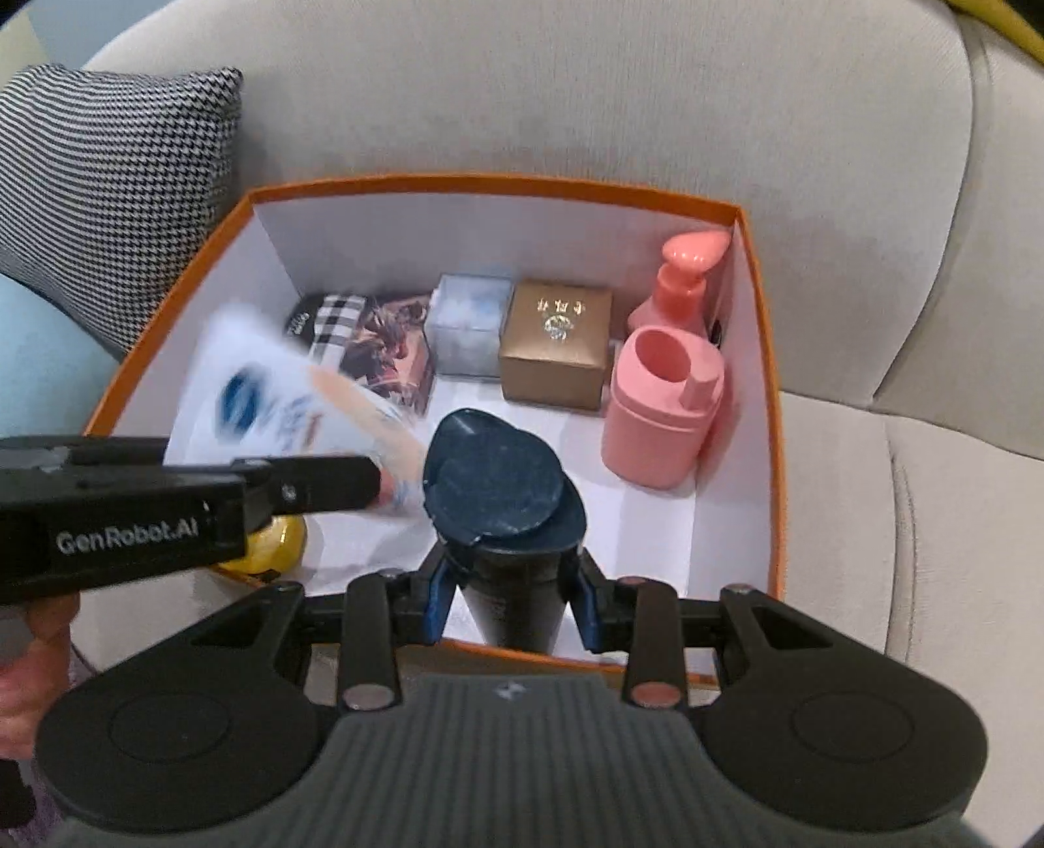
- If the robot picked up the pink dispenser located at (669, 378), which horizontal direction would it need to carry it to reach the houndstooth cushion located at (139, 210)?
= left
- Relative to the pink pump bottle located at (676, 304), is the houndstooth cushion located at (139, 210) on the left or the right in the image?
= left
- The pink dispenser is the goal: which vertical direction on screen gets the houndstooth cushion located at (139, 210) there?
= down
- Compared with 11 cm, is the pink dispenser narrower? Return a boolean.
= true
